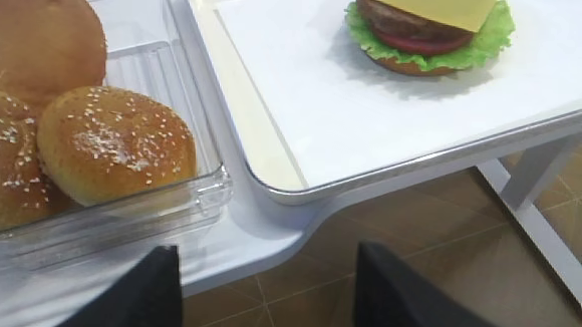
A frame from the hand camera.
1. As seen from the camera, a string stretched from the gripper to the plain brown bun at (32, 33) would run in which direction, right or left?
left
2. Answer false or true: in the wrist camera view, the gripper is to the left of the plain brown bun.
false
